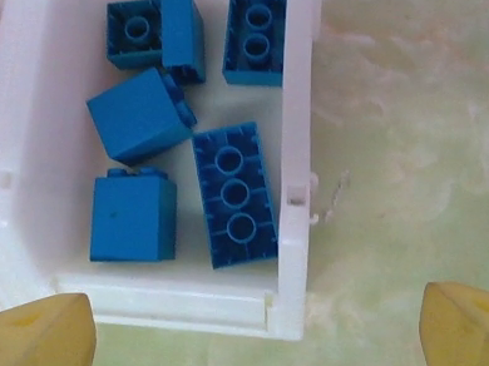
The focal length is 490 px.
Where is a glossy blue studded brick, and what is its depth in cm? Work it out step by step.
Location: (133, 206)
Opposite edges: (132, 259), (134, 174)
Span in the image = √((134 − 132)² + (259 − 174)²) = 85 px
Physical span ≈ 3.8 cm
Depth = focal length × physical span / span in the image = 490 × 3.8 / 85 = 21.9 cm
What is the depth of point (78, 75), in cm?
23.0
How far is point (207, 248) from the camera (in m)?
0.245
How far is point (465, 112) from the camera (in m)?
0.248
